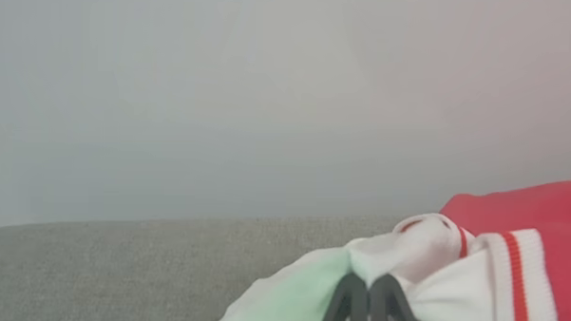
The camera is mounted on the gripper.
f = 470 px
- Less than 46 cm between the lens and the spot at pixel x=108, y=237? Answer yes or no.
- yes
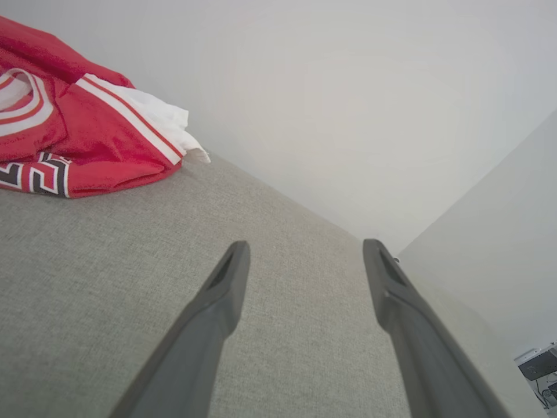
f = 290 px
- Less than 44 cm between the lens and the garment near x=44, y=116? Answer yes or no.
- yes
